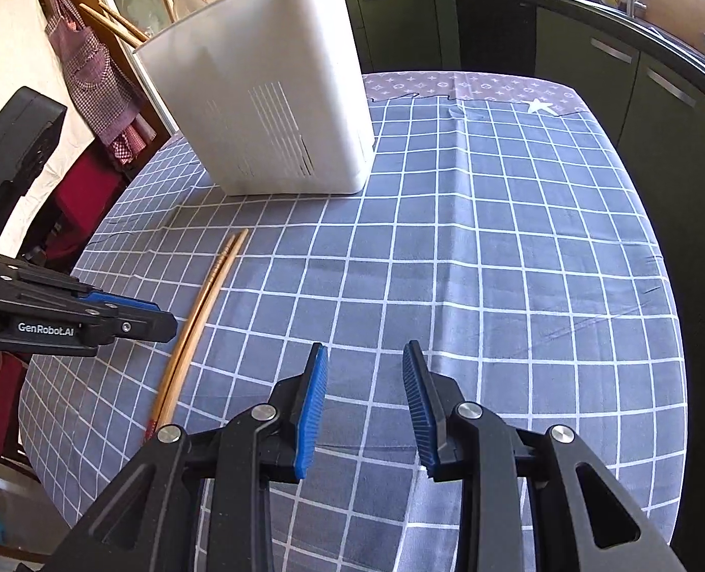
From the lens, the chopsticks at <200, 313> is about 189 mm away.
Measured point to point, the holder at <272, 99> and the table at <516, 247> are 169 mm apart.
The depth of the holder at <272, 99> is 157 mm.
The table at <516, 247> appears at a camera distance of 168 mm.
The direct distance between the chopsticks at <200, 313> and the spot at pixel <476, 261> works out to 174 mm.
